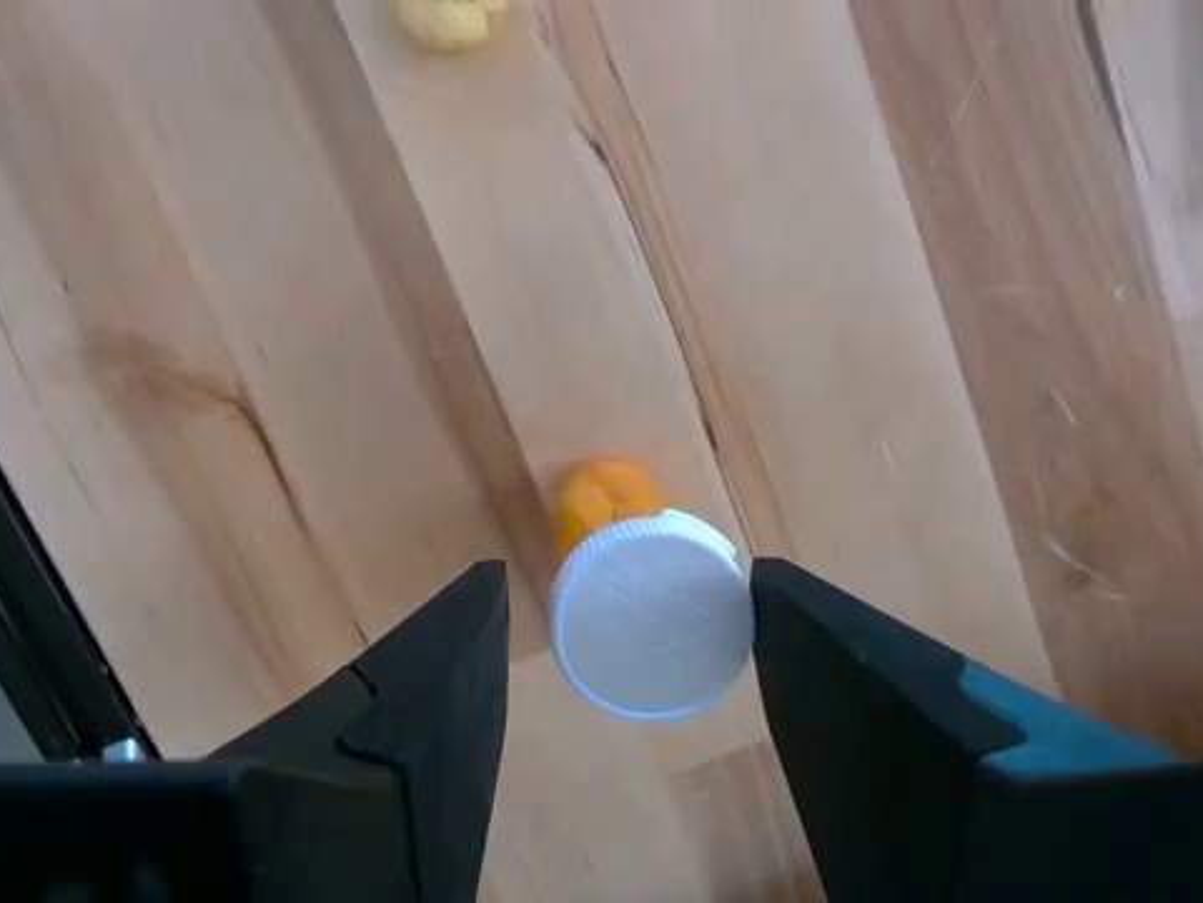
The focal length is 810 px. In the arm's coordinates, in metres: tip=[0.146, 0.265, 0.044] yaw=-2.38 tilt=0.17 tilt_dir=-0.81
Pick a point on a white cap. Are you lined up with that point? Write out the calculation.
White cap: at (652, 588)
Where the gripper would land: (644, 589)
Gap right in the image ≈ 0.000 m
Gap up in the image ≈ 0.004 m
Image right, in the arm's axes = (cos(yaw), sin(yaw)) = (cos(-2.38), sin(-2.38)) = (-0.724, -0.690)
Image up, in the arm's axes = (-sin(yaw), cos(yaw)) = (0.690, -0.724)
Move = gap right · image right + gap up · image up = 0.000 · (-0.724, -0.690) + 0.004 · (0.690, -0.724) = (0.003, -0.003) m
Goal = tip + move = (0.146, 0.265) + (0.003, -0.003) = (0.149, 0.262) m
Length of the move = √(0.003² + (-0.003)²) = 0.004 m
Lined up (within 0.02 m)? 0.004 < 0.02, so yes
